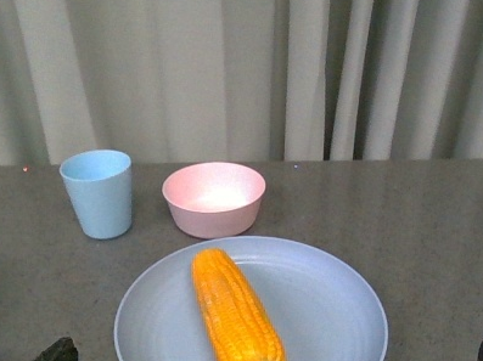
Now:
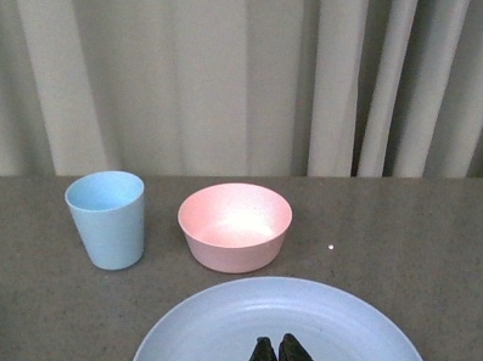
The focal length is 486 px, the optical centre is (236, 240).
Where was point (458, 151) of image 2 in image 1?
[420, 135]
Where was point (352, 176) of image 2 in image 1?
[324, 160]
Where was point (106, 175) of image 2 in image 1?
[96, 153]
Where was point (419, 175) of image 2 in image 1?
[386, 158]
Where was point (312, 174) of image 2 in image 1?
[287, 158]
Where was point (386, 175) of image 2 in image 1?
[356, 158]
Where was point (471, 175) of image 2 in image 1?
[434, 157]
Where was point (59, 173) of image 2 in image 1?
[53, 162]
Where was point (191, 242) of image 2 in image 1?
[174, 210]
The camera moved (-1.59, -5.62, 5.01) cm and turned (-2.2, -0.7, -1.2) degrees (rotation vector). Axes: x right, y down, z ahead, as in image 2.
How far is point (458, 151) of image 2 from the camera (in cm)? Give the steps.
Match in image 1: (420, 135)
Lens distortion: small
With the camera's turn undone = (420, 135) rotated by (2.2, 0.7, 1.2) degrees = (431, 119)
Disparity in y = 119 - 151 = -32 px
Pixels from centre = 119 - 240 = -121 px
Depth = (focal length · move down - pixels from centre · move ahead) / disparity = (486 · (-5.62) - (-121) · 5.01) / (-32) = (-2731.32 - (-606.21)) / (-32) = -2125.11 / (-32) = 66.4 cm
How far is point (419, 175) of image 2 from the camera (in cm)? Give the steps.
Match in image 1: (386, 158)
Lens distortion: small
With the camera's turn undone = (386, 158) rotated by (2.2, 0.7, 1.2) degrees = (396, 142)
Disparity in y = 142 - 175 = -33 px
Pixels from centre = 142 - 240 = -98 px
Depth = (focal length · move down - pixels from centre · move ahead) / disparity = (486 · (-5.62) - (-98) · 5.01) / (-33) = (-2731.32 - (-490.98)) / (-33) = -2240.34 / (-33) = 67.9 cm
